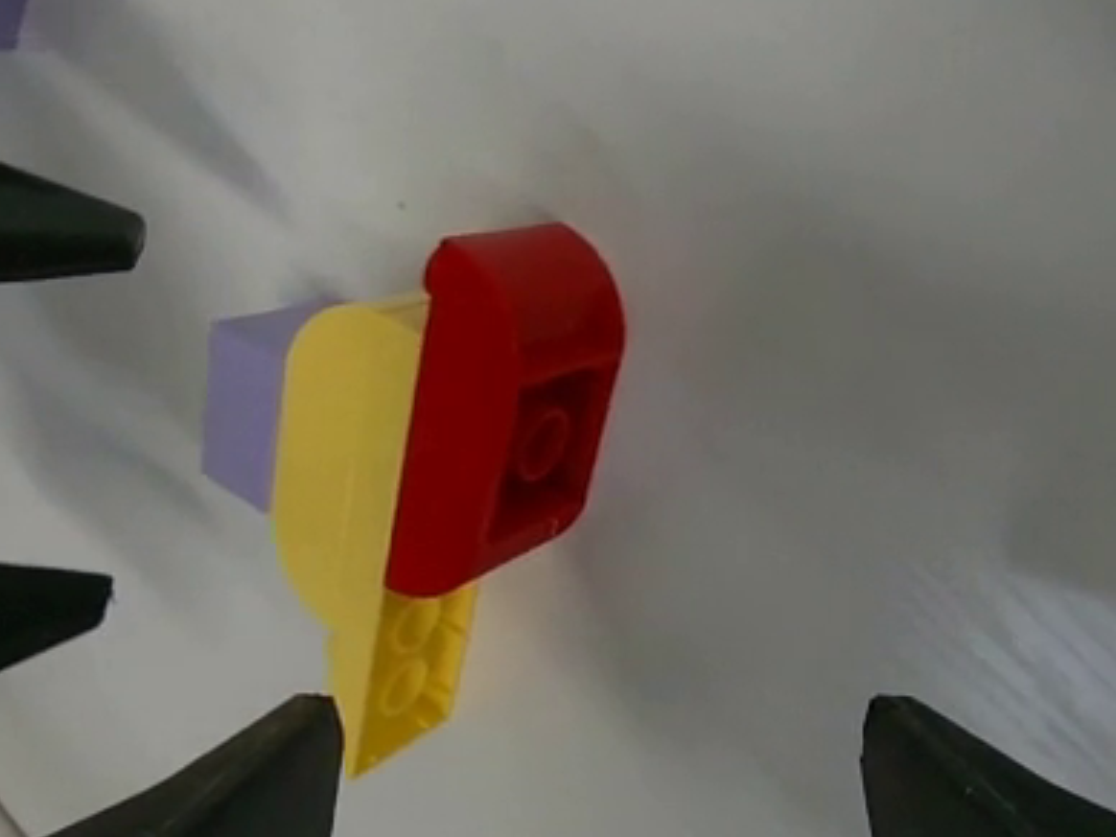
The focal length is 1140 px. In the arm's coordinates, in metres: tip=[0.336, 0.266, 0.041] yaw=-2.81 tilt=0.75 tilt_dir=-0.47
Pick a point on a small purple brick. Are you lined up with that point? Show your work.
Small purple brick: pixel (248, 343)
Going straight down, the gripper lands at: (777, 591)
Offset right in the picture ≈ -0.090 m
Offset up in the picture ≈ 0.039 m
Picture right, in the arm's axes = (cos(yaw), sin(yaw)) = (cos(-2.81), sin(-2.81)) = (-0.946, -0.326)
Picture up, in the arm's axes = (-sin(yaw), cos(yaw)) = (0.326, -0.946)
Move = offset right · picture right + offset up · picture up = -0.090 · (-0.946, -0.326) + 0.039 · (0.326, -0.946) = (0.098, -0.008) m
Target = tip + move = (0.336, 0.266) + (0.098, -0.008) = (0.434, 0.258) m
Distance to move = √(0.098² + (-0.008)²) = 0.098 m
Lined up (within 0.02 m)? 0.098 ≥ 0.02, so no
